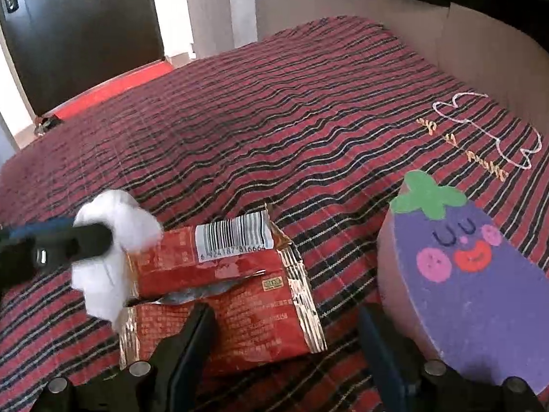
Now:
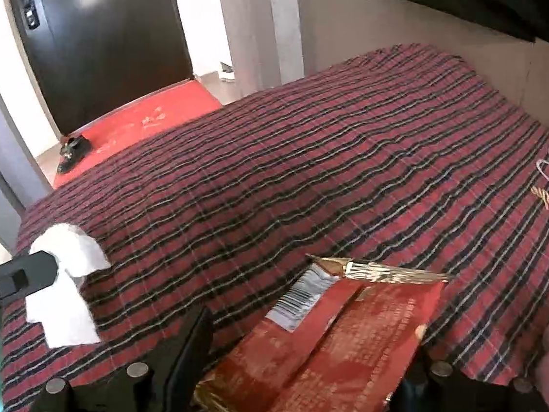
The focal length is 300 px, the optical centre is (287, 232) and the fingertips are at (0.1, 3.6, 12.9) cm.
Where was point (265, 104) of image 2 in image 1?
[200, 69]
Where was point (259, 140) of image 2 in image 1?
[191, 98]
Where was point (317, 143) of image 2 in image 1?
[233, 96]
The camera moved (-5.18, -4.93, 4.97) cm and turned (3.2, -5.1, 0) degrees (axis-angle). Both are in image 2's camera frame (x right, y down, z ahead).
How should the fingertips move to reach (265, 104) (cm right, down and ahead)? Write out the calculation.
In image 1: (200, 69)
Lens distortion: too large to triangulate
Depth by eye: about 26.5 cm
Right of the camera: about -2.0 cm
Down from the camera: about -12.1 cm
Offset = (right, down, depth) - fingertips = (-2.0, -12.1, 26.5) - (0.1, 3.6, 12.9) = (-2.1, -15.7, 13.6) cm
Between the fingers? no
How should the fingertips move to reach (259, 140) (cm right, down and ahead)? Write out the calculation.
In image 1: (191, 98)
Lens distortion: too large to triangulate
Depth by eye: about 22.7 cm
Right of the camera: about -2.2 cm
Down from the camera: about -7.2 cm
Offset = (right, down, depth) - fingertips = (-2.2, -7.2, 22.7) - (0.1, 3.6, 12.9) = (-2.3, -10.8, 9.8) cm
Between the fingers? no
